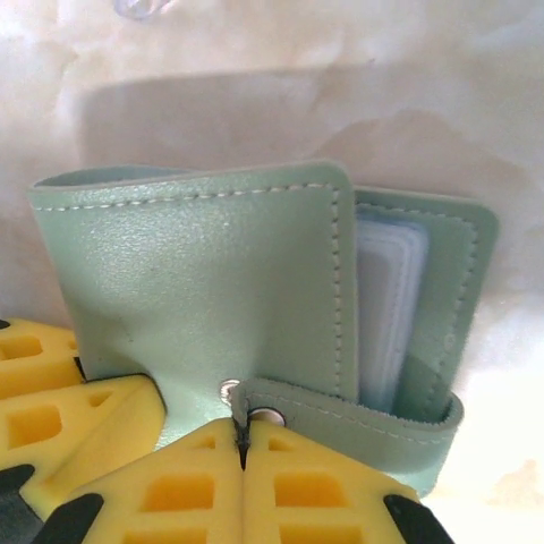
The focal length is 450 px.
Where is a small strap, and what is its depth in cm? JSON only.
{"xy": [405, 448], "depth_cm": 8.7}
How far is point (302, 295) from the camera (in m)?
0.082
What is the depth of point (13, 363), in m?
0.106
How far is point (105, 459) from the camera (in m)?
0.091
